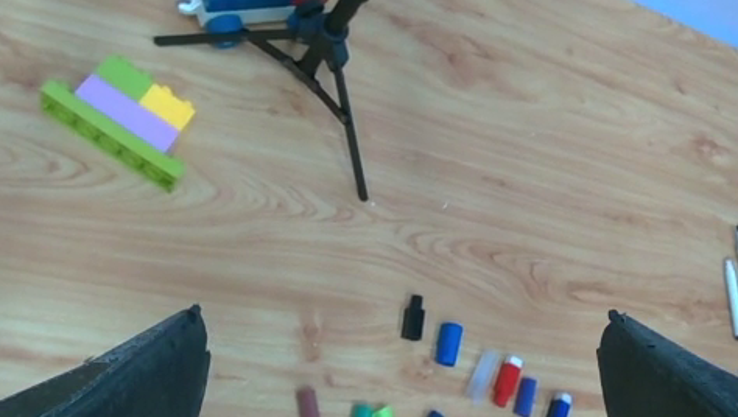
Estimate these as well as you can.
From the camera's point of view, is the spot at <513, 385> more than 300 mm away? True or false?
true

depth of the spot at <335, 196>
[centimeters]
It's 52 cm away.

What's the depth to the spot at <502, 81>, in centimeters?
The depth is 62 cm.

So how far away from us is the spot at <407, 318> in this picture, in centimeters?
Roughly 50 cm.

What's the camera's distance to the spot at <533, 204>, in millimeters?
589 mm.

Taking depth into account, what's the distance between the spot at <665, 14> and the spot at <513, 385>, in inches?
Best guess: 19 in.

